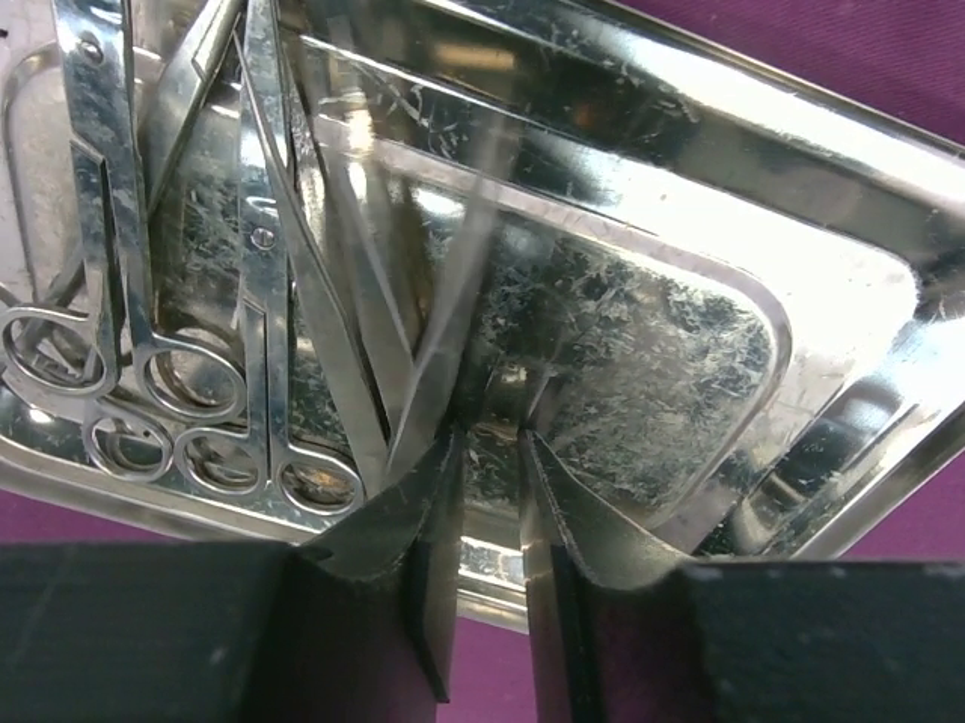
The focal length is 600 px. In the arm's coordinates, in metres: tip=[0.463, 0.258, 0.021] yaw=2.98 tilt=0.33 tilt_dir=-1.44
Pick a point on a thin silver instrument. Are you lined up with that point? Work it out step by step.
Thin silver instrument: pixel (287, 463)
Where the gripper would land: (489, 440)
Offset right in the image ~ -0.056 m
Offset up in the image ~ -0.012 m
Image right, in the arm's axes = (cos(yaw), sin(yaw)) = (cos(2.98), sin(2.98)) = (-0.987, 0.161)
Image up, in the arm's axes = (-sin(yaw), cos(yaw)) = (-0.161, -0.987)
Move = offset right * image right + offset up * image up = -0.056 * (-0.987, 0.161) + (-0.012) * (-0.161, -0.987) = (0.057, 0.003) m
Target = tip + move = (0.463, 0.258) + (0.057, 0.003) = (0.520, 0.261) m
Distance to move = sqrt(0.057**2 + 0.003**2) = 0.057 m
Lined up (within 0.02 m)? 0.057 >= 0.02, so no
